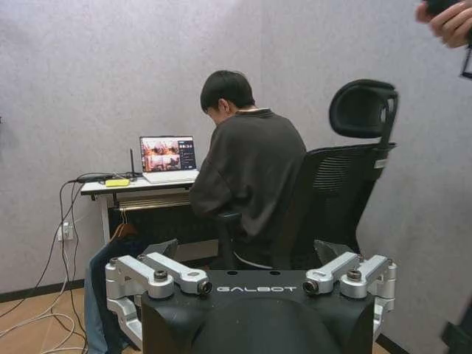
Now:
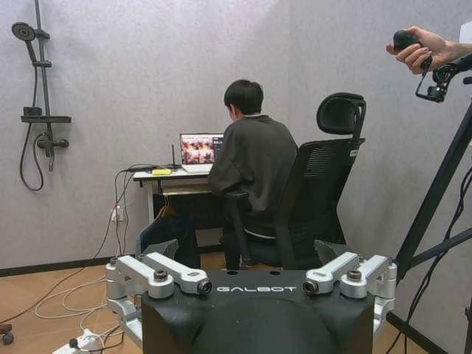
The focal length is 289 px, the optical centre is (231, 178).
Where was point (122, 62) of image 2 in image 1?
[66, 51]
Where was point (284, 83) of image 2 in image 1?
[256, 81]
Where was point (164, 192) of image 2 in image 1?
[121, 207]
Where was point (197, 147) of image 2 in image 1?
[160, 153]
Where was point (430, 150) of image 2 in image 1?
[431, 156]
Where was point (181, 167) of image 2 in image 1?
[141, 175]
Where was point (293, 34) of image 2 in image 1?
[265, 27]
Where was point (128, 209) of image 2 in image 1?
[78, 226]
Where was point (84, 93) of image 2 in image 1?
[18, 87]
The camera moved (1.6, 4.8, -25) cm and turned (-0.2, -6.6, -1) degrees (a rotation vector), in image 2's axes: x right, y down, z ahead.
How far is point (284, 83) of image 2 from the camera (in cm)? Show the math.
Same point in image 1: (256, 81)
Lens distortion: small
Corrected for the turn = (256, 81) rotated by (0.2, 6.6, 1) degrees = (292, 79)
Disparity in x = 292 - 284 = 8 px, too small to triangulate
Depth ≈ 242.6 cm
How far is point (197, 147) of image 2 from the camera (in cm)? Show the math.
Same point in image 1: (160, 153)
Lens distortion: small
Corrected for the turn = (160, 153) rotated by (0.2, 6.6, 1) degrees = (195, 152)
Disparity in y = 152 - 147 = 5 px, too small to triangulate
Depth ≈ 209.9 cm
